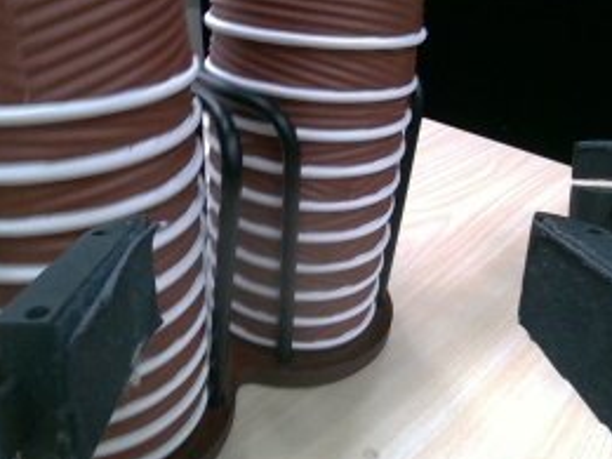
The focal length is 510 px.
* **camera-nearest of the spot at pixel (x=97, y=314) and the spot at pixel (x=368, y=290):** the spot at pixel (x=97, y=314)
* **camera-to-spot at pixel (x=203, y=344) distance:** 18.9 centimeters
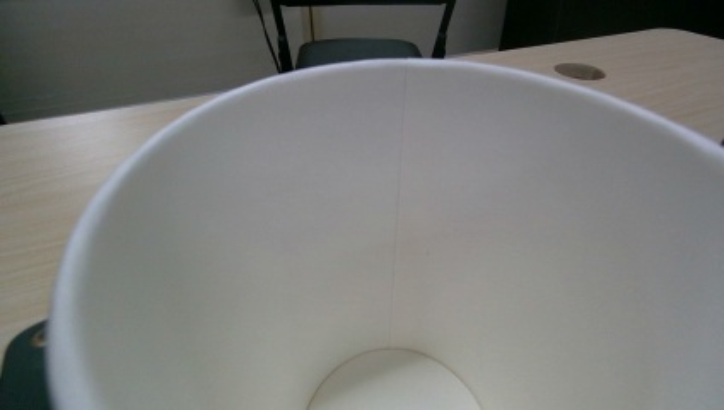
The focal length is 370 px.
* **camera-nearest of the spot at pixel (x=236, y=137) and the spot at pixel (x=111, y=19):** the spot at pixel (x=236, y=137)
* **camera-to-spot at pixel (x=490, y=339) distance:** 11.0 centimeters
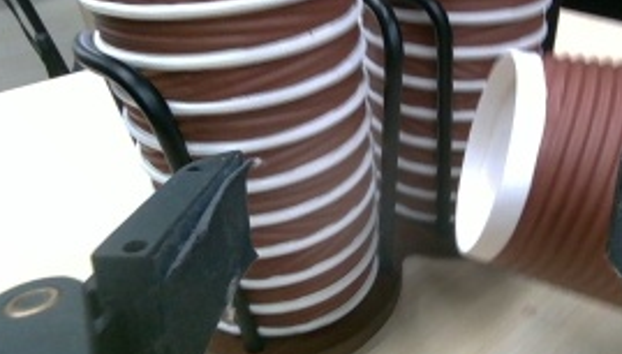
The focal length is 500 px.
* **camera-nearest of the spot at pixel (x=181, y=338) and the spot at pixel (x=262, y=52):** the spot at pixel (x=181, y=338)
* **camera-to-spot at pixel (x=539, y=24) distance:** 20.4 centimeters
